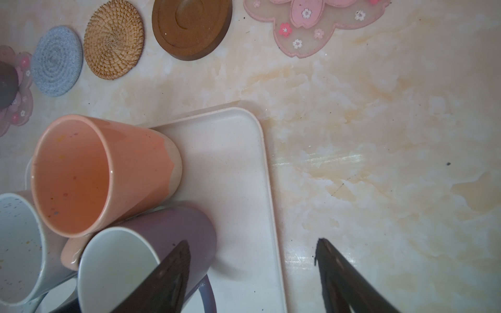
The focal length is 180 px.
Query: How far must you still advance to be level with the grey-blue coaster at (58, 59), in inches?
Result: 9.6 inches
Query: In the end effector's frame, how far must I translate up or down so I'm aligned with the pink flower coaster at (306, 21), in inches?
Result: 4.8 inches up
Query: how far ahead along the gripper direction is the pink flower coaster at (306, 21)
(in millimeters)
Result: 169 millimeters
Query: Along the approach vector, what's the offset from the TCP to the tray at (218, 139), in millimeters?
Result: 130 millimeters
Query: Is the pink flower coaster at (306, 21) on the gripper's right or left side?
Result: right
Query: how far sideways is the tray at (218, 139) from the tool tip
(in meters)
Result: 0.040 meters to the left
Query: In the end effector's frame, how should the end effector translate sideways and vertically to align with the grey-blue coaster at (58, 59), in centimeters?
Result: 30.7 centimeters to the left, then 8.7 centimeters up
